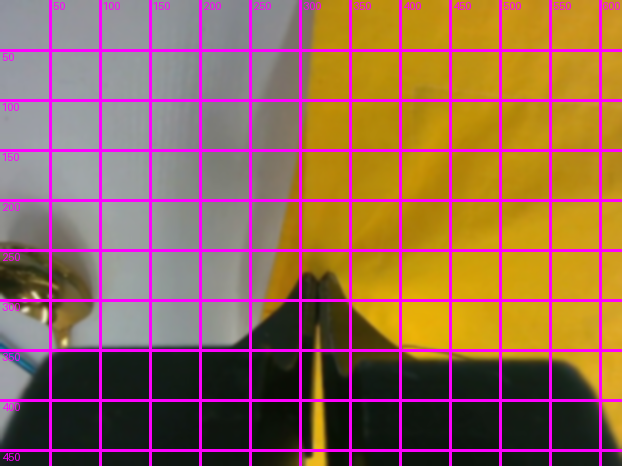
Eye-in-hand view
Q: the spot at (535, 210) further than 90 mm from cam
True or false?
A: true
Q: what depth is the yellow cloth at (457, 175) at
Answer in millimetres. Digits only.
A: 176
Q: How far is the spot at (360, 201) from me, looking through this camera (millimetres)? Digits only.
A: 177
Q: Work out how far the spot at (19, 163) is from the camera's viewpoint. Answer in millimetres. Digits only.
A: 171
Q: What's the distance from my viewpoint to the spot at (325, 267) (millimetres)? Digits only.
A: 187
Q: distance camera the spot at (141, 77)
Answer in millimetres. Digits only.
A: 158
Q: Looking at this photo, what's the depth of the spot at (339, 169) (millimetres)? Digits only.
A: 174
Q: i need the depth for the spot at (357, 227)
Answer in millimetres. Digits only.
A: 180
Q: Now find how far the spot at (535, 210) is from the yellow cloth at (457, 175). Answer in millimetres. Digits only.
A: 44
